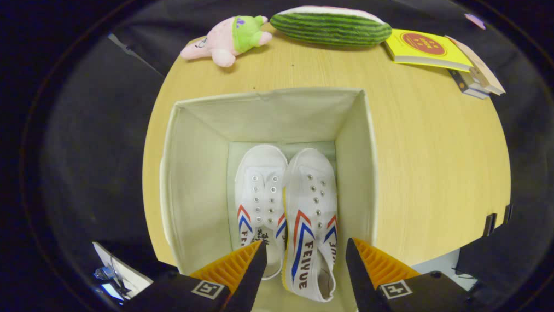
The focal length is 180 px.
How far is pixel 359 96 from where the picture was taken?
153 millimetres

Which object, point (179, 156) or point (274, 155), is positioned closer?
point (179, 156)

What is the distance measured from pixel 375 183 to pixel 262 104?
0.449 feet

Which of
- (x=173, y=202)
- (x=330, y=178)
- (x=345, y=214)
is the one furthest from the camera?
(x=330, y=178)

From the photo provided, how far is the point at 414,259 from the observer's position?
22.5 cm

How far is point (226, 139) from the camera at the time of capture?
0.30 metres

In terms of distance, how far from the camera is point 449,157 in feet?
0.87

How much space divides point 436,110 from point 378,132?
214 millimetres

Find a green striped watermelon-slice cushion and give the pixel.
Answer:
[330,26]

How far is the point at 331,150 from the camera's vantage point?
0.29 metres

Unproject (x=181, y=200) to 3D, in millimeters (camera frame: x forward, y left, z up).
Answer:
(170, 105, -50)

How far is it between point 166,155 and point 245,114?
100 mm

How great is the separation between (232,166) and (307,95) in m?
0.20

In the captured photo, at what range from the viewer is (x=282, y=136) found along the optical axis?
27.6cm

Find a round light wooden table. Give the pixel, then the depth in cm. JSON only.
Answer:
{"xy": [436, 160], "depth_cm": 26.9}

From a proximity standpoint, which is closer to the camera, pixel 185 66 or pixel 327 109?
pixel 327 109

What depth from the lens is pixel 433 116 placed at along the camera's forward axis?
298 millimetres

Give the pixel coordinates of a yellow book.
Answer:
[425, 48]

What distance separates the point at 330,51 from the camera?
0.38m

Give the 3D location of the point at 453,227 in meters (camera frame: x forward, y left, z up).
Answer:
(0.219, -0.388, -0.169)

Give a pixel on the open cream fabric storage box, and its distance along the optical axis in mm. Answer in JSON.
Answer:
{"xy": [190, 193], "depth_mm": 189}
